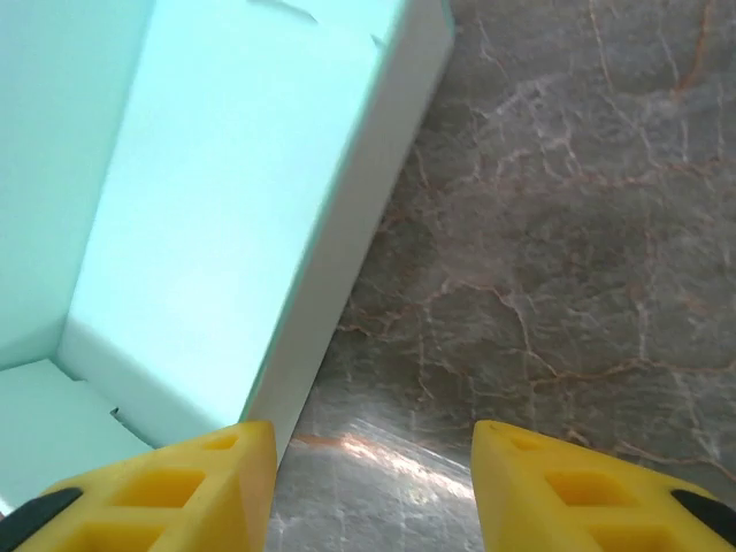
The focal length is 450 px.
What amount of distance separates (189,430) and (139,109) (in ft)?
0.32

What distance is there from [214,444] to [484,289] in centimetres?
6.7

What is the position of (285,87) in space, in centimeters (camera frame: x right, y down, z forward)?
(-2.3, -4.8, 11.7)

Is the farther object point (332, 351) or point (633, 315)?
point (332, 351)

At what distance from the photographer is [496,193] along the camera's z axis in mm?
105

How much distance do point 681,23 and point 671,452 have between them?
8.8 cm

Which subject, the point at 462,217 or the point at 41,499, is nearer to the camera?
the point at 41,499

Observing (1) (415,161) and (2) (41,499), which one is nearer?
(2) (41,499)

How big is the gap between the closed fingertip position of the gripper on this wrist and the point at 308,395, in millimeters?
39

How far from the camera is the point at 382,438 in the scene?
11.9cm

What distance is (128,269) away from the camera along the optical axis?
13.9 cm

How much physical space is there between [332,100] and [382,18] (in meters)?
0.02

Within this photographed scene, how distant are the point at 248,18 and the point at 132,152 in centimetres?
5.2

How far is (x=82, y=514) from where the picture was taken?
0.193ft

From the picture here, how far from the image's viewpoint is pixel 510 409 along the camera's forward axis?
106 millimetres

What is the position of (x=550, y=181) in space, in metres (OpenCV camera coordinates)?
(0.040, -0.020, 0.101)

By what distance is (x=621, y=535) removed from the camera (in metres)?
0.06

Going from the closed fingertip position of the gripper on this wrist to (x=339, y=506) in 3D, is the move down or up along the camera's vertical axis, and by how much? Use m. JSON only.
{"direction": "down", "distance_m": 0.030}

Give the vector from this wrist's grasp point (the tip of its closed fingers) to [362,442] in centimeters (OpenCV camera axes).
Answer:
(-0.3, 1.1, 2.8)

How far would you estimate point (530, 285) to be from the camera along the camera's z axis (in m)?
0.10

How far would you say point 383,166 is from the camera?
10.3 centimetres

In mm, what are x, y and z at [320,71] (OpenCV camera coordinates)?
(-13, -51, 114)

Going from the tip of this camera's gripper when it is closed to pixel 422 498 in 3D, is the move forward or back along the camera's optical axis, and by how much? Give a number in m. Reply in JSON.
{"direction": "forward", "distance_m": 0.022}

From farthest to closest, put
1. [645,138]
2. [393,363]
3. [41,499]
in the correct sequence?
[393,363]
[645,138]
[41,499]

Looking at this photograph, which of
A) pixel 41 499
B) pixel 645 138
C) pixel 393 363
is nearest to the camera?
pixel 41 499

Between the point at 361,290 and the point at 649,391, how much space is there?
0.07 m

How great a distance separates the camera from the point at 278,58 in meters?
0.12
